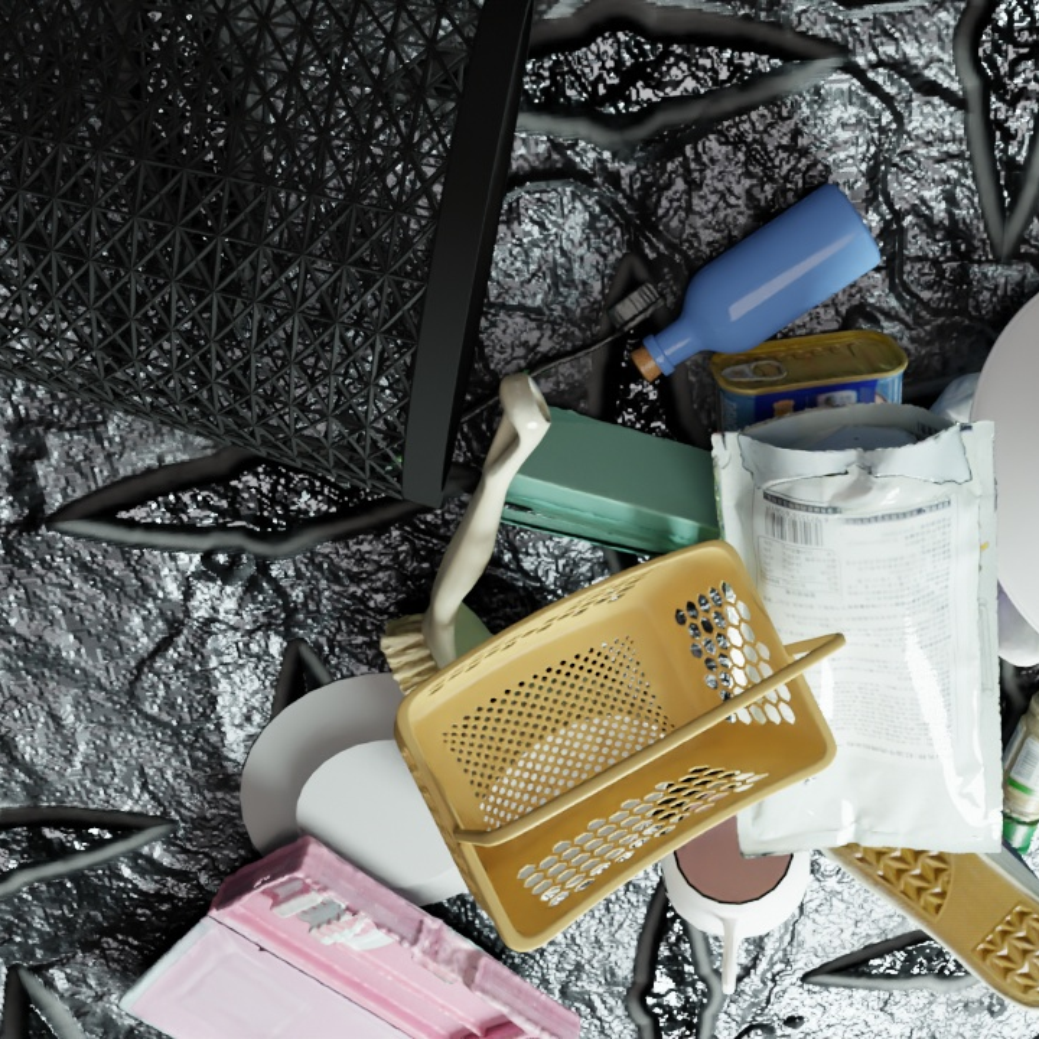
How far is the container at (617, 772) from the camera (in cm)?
61.1
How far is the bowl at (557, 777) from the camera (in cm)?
75.1
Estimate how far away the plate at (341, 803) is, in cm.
78.2
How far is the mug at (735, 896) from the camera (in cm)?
78.9
